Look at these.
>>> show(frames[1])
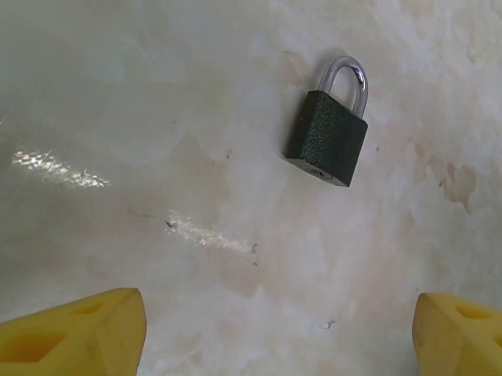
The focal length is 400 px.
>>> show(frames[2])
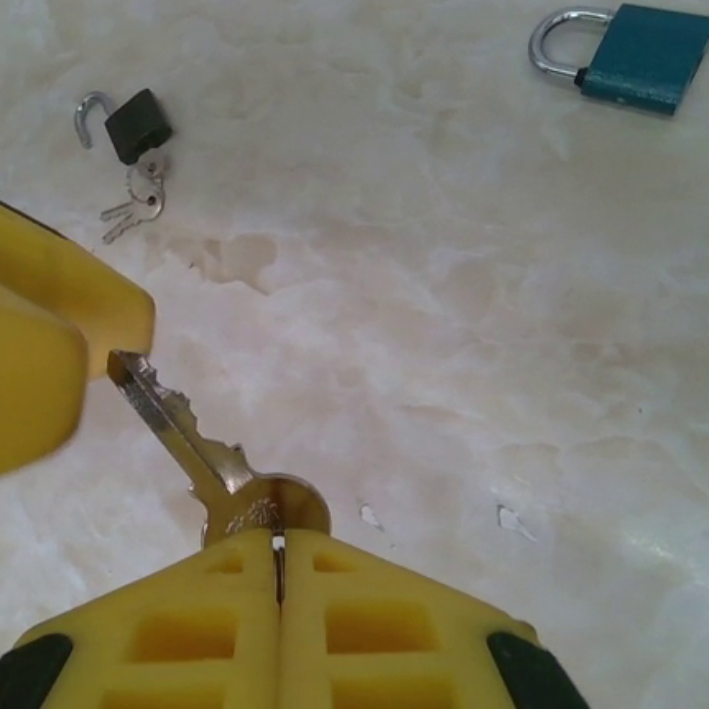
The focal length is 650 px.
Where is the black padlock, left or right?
Left.
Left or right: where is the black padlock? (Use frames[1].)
Right.
